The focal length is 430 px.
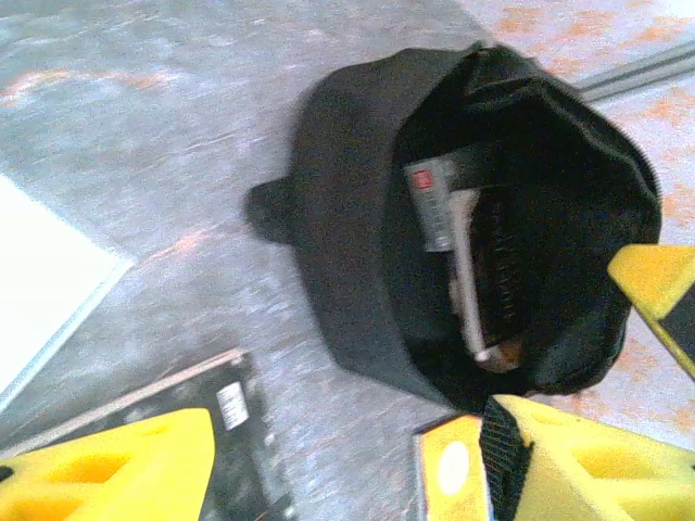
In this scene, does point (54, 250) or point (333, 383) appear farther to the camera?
point (333, 383)

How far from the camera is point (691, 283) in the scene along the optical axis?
16.7 cm

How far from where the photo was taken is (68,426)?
0.698 feet

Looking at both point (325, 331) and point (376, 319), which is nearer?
point (376, 319)

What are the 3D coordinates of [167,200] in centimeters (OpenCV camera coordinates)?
(-10.7, -3.8, 26.1)

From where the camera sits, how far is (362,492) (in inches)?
13.90

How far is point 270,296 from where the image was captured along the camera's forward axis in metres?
0.306

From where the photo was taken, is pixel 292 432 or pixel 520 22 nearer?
pixel 292 432

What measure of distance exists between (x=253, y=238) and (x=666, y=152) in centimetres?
60.6

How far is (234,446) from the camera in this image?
261 mm

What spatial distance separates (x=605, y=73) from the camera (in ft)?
2.076

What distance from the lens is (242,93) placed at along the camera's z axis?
302mm

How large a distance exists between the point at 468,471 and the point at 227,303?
0.325 m

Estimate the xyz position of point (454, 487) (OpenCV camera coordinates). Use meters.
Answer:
(0.112, 0.227, 0.424)

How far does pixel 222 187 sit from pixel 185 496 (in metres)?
0.235

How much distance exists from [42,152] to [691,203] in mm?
708

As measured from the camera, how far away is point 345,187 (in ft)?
0.875
